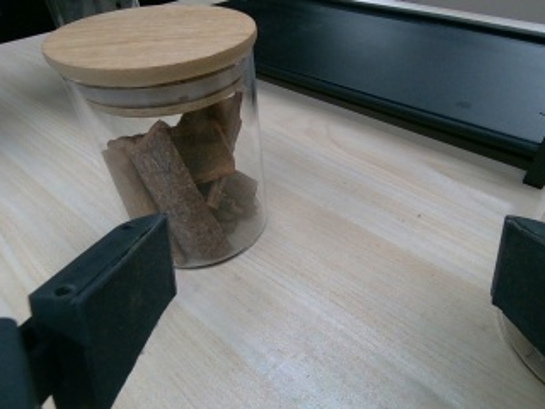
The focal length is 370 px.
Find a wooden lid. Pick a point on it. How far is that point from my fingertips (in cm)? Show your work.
Where the fingertips would meet: pixel (326, 226), depth ≈ 11.2 cm
Wooden lid: pixel (159, 45), depth ≈ 11.1 cm
Ahead = object depth - fingertip depth = 11.1 - 11.2 = -0.1 cm
Right of the fingertips ≈ -5.1 cm
Down from the fingertips ≈ -5.5 cm
Distance = √(ahead² + right² + down²) = √((-0.1)² + (-5.1)² + (-5.5)²) = 7.5 cm
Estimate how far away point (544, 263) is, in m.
0.077
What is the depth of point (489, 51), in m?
0.311
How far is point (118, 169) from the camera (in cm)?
12.9
